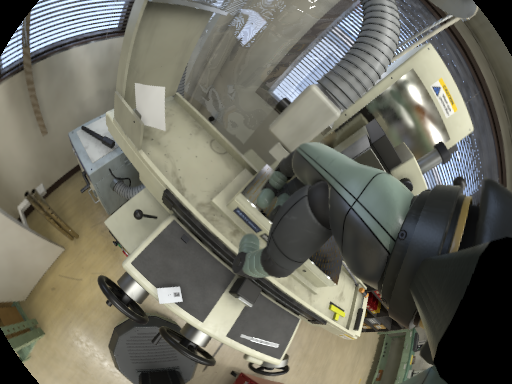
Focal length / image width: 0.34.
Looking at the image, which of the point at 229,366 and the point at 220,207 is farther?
the point at 229,366

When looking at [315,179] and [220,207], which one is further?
[220,207]

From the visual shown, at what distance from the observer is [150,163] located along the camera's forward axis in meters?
0.390

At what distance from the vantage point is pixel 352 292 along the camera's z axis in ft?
2.116

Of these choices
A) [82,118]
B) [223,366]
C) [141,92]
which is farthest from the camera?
[223,366]

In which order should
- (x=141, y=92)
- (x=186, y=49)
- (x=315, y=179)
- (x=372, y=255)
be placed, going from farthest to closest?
(x=186, y=49)
(x=141, y=92)
(x=315, y=179)
(x=372, y=255)

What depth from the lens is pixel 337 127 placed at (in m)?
0.497

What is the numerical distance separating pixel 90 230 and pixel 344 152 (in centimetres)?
151.3

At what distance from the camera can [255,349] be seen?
1.239 feet

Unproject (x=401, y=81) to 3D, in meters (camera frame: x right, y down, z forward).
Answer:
(0.417, -0.317, 0.302)

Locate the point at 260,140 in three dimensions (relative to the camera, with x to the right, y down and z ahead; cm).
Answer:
(3.4, -38.4, 126.2)

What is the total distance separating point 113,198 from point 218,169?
35.19 inches

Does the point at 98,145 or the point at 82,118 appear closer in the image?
the point at 98,145

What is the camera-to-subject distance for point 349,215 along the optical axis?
2.63 inches

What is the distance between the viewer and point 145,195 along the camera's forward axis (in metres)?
0.626

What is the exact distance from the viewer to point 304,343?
1.331m

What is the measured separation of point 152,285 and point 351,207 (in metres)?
0.458

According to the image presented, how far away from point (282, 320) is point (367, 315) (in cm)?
199.2

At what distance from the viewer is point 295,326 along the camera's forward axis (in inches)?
19.09

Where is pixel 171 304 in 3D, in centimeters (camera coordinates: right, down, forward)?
(-21.1, 28.1, 33.8)

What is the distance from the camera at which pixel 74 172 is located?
0.856 meters

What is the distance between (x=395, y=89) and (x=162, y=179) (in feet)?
2.277
